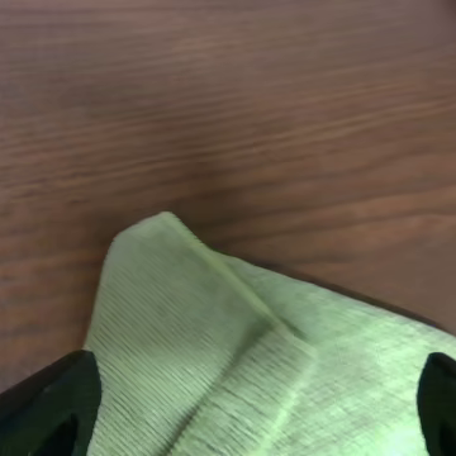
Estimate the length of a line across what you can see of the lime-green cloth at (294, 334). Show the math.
Actual size ≈ 17.4 cm
Opposite edges: (88, 334), (449, 334)
Apparent size = 449 - 88 = 361 px
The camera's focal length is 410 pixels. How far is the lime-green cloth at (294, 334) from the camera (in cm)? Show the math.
Distance = focal length · actual size / apparent size = 410 · 17.4 / 361 = 19.8 cm
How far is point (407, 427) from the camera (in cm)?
20.2
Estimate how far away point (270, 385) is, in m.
0.18
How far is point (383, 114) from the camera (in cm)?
27.6
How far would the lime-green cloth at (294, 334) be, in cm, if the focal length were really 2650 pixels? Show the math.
Distance = focal length · actual size / apparent size = 2650 · 17.4 / 361 = 127.7 cm
